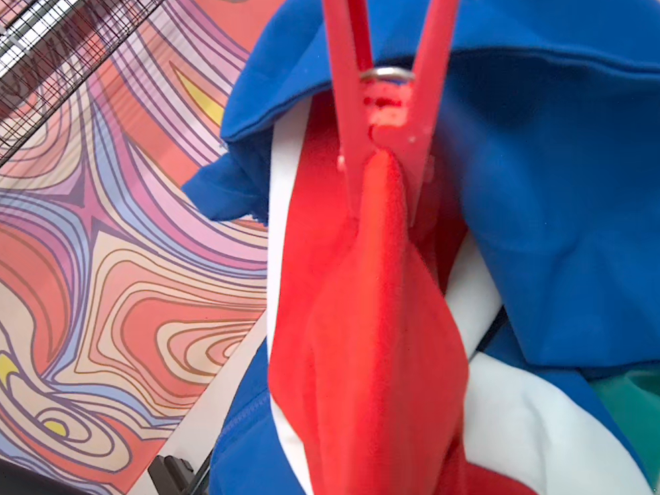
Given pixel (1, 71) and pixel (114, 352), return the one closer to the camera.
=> Pixel (1, 71) is nearer the lens.
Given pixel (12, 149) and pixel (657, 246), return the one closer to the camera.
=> Pixel (657, 246) is nearer the lens.
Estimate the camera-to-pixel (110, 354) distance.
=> I'd estimate 68.4 centimetres.
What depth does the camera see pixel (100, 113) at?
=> It's about 64.3 centimetres away.
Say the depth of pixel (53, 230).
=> I'd say 63.6 centimetres.
